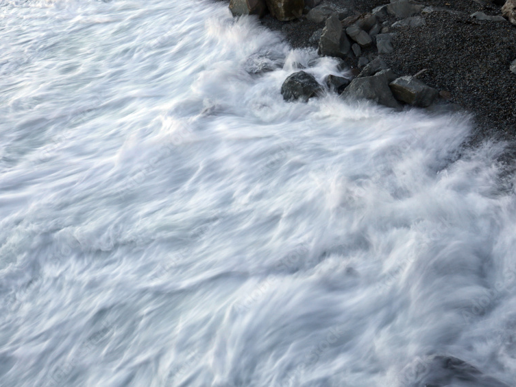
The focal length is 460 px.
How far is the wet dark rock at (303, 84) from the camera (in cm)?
374.2
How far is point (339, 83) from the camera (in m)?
3.713
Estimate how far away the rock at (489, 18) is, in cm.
386.7
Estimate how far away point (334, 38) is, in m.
4.047
